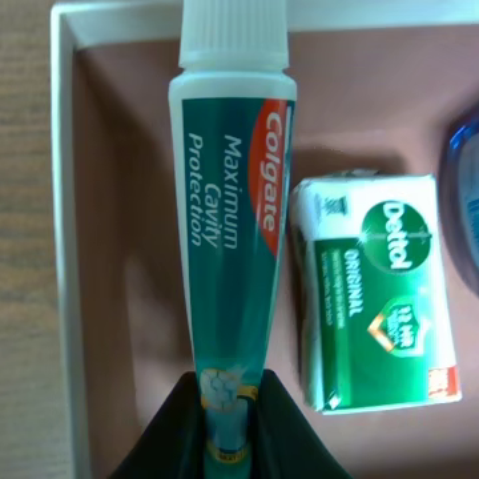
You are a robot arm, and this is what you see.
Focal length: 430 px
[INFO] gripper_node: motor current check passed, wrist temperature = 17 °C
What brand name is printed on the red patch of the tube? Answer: Colgate
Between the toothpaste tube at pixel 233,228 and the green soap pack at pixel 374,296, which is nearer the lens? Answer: The toothpaste tube
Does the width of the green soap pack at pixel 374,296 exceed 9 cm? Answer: No
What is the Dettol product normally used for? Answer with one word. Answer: Washing
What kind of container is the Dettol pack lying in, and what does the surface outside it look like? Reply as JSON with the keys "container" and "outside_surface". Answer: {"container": "open box or tray", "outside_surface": "brown wood grain"}
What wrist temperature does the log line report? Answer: The log line reports a wrist temperature of 17 °C.
